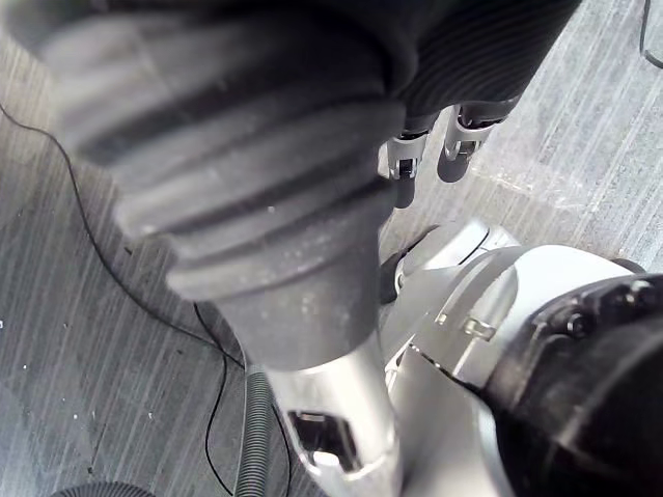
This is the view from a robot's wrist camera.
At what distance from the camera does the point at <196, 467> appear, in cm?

approximately 63.6 centimetres

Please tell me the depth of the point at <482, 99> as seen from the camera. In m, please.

approximately 0.104 metres

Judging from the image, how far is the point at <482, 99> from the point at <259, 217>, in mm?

approximately 91 millimetres

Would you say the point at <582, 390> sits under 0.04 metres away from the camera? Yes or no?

no

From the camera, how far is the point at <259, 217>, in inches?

approximately 2.0 inches

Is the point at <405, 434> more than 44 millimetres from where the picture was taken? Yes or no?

yes

